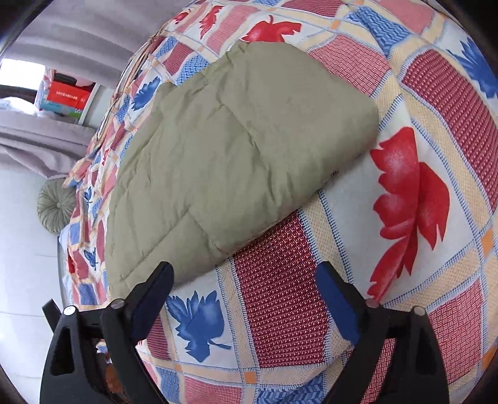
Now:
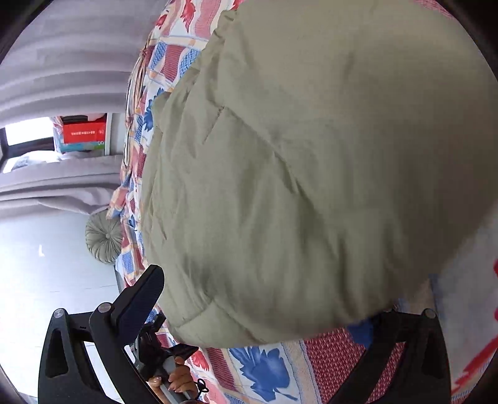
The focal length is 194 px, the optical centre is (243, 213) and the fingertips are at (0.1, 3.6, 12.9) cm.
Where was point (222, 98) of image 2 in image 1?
[225, 101]
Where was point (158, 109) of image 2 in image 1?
[163, 93]
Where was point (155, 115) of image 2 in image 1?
[158, 97]
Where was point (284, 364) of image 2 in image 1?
[220, 308]
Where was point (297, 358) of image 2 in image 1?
[232, 296]
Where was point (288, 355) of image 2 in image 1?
[224, 296]
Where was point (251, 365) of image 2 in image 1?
[187, 320]
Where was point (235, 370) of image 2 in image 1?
[171, 332]
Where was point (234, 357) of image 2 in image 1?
[172, 316]
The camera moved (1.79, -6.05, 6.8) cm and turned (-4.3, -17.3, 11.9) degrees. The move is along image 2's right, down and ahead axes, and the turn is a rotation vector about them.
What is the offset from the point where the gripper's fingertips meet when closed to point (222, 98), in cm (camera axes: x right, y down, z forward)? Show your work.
Match in image 1: (225, 101)
Lens distortion: too large to triangulate
Estimated depth: about 11.5 cm
Right of the camera: about -1.4 cm
Down from the camera: about -7.9 cm
Offset = (right, down, depth) - fingertips = (-1.4, -7.9, 11.5) - (0.1, 3.6, 12.9) = (-1.5, -11.5, -1.4) cm
Would closing now pinch that exact spot? no
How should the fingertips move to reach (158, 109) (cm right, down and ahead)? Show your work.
Match in image 1: (163, 93)
Lens distortion: too large to triangulate
Estimated depth: about 21.2 cm
Right of the camera: about -11.2 cm
Down from the camera: about -13.9 cm
Offset = (right, down, depth) - fingertips = (-11.2, -13.9, 21.2) - (0.1, 3.6, 12.9) = (-11.3, -17.5, 8.3) cm
Would closing now pinch that exact spot? no
